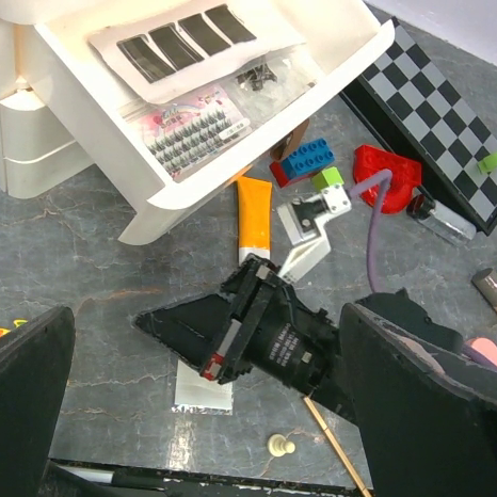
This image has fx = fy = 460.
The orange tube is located 39.5 cm from the end effector's fingertips.
